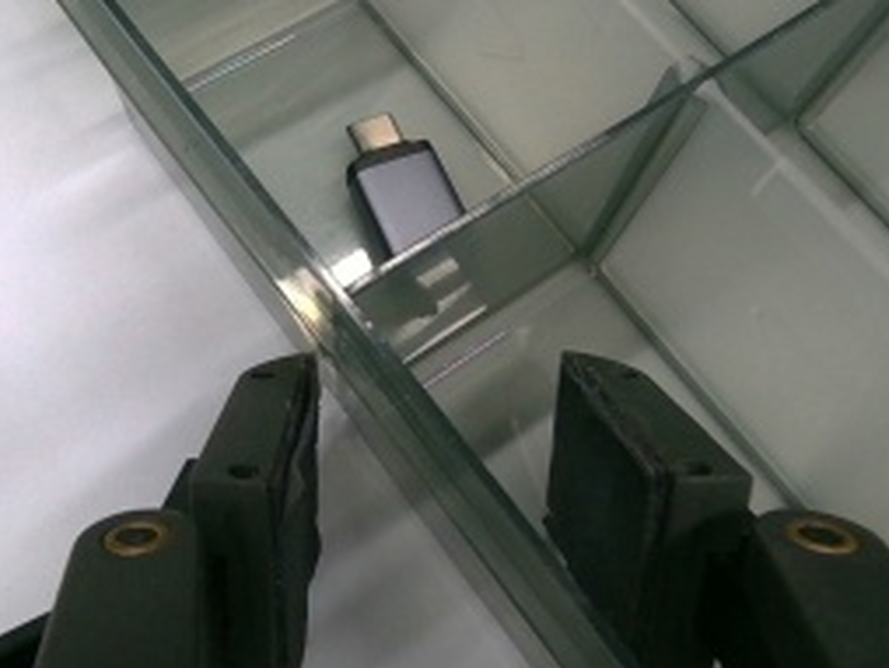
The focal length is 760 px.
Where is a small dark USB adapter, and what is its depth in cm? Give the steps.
Position in the image: (400, 187)
Edges: (355, 200), (440, 157)
Size in pixels = sqrt((440 - 355)^2 + (200 - 157)^2) = 95 px
True size: about 1.5 cm
Depth = focal length * true size / size in pixels = 760 * 1.5 / 95 = 12.0 cm
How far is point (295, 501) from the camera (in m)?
0.071
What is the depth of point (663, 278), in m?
0.108
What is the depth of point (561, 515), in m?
0.087
